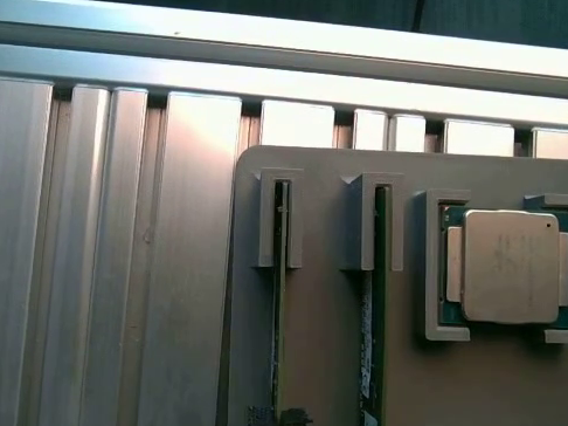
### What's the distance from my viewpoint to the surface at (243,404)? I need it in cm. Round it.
About 18 cm from the camera.

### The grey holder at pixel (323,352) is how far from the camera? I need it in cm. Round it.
Around 18 cm.

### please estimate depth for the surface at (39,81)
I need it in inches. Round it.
Maybe 8 in.

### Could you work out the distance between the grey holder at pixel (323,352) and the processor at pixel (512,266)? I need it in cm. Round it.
Around 8 cm, point to point.

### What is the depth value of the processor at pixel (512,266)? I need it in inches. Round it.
7 in from the camera.

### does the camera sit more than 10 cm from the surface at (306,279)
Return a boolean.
True

